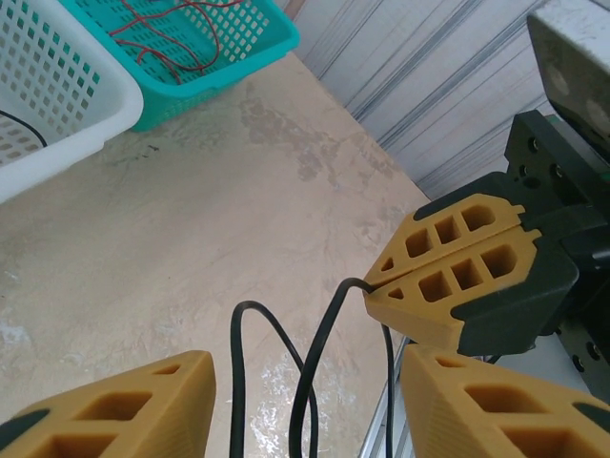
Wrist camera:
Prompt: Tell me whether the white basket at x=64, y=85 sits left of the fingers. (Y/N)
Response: Y.

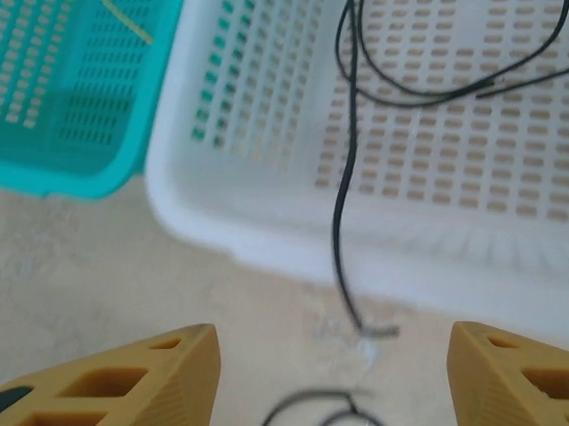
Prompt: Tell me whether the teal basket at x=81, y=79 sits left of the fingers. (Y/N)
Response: Y.

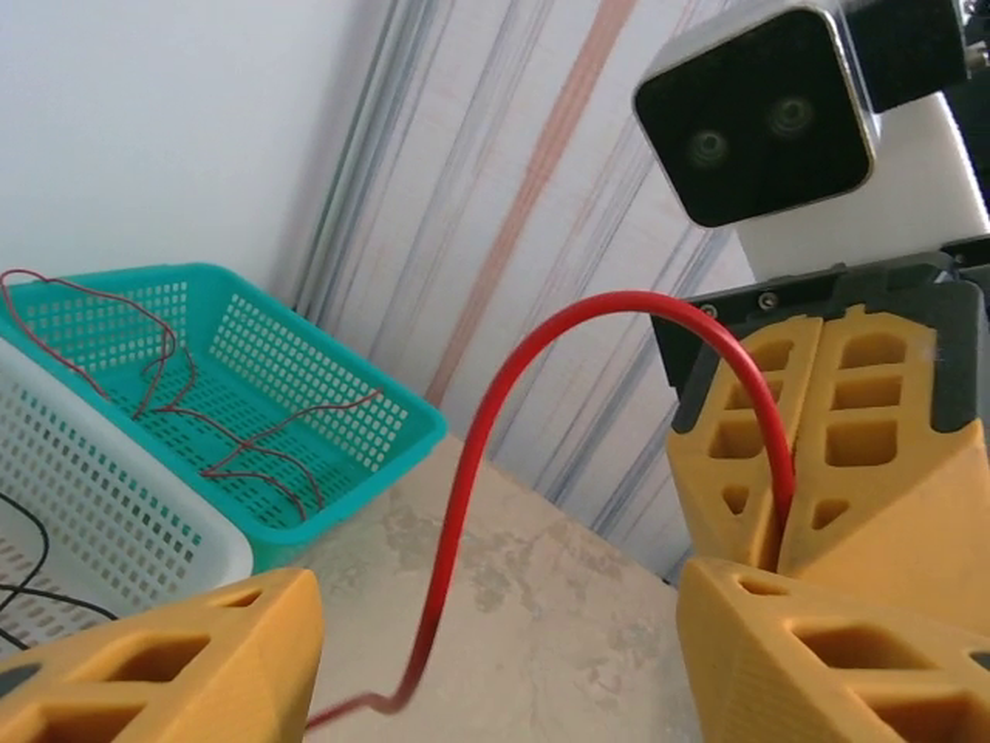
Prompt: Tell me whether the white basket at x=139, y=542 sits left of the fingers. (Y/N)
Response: Y.

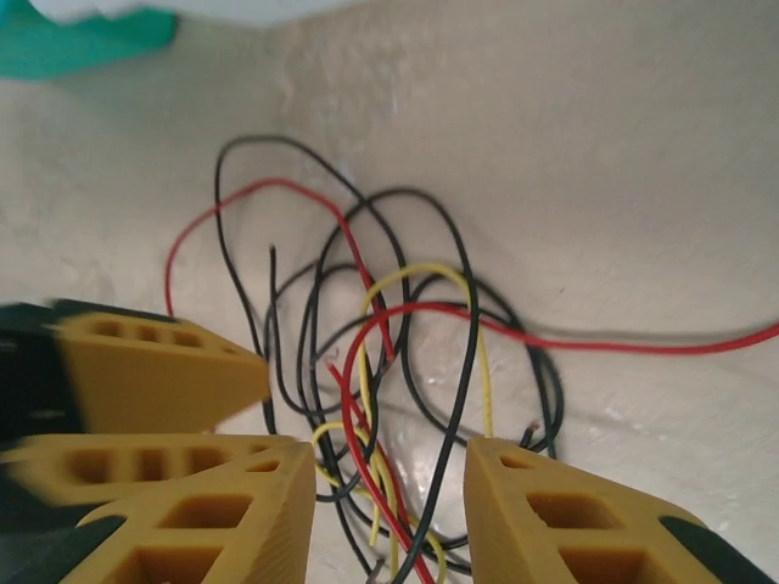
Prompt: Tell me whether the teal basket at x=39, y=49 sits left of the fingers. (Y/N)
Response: Y.

